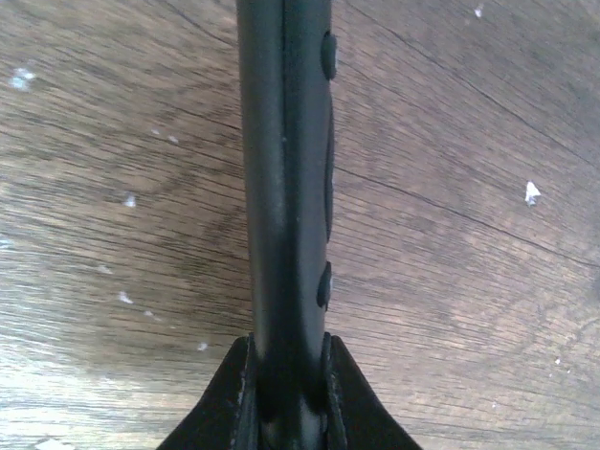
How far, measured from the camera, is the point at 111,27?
8.1 centimetres

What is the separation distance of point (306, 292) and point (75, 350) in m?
0.067

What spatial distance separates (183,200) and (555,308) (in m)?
0.163

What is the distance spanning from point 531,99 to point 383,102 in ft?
0.206

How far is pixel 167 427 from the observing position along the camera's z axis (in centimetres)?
10.5

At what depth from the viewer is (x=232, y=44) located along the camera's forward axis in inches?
3.60

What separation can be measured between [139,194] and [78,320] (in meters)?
0.034

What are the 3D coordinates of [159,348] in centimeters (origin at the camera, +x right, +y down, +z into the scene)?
(-3.8, 3.3, 9.9)

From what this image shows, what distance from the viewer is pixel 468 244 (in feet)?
0.442

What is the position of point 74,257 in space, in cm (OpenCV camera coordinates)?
(-5.3, 0.8, 8.7)

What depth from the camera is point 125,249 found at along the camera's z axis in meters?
0.091

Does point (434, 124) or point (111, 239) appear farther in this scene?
point (434, 124)

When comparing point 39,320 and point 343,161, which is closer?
point 39,320

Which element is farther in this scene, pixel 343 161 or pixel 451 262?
pixel 451 262

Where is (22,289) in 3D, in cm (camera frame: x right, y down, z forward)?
(-6.4, 1.5, 8.5)

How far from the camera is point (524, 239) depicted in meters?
0.146

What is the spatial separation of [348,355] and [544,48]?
0.426 feet

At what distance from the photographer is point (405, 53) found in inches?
4.32

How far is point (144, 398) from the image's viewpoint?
0.101 m

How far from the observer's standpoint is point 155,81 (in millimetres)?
87

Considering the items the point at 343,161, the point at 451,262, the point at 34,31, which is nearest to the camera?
the point at 34,31

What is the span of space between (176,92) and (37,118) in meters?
0.030

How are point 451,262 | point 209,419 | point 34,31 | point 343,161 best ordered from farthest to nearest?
point 451,262, point 343,161, point 34,31, point 209,419
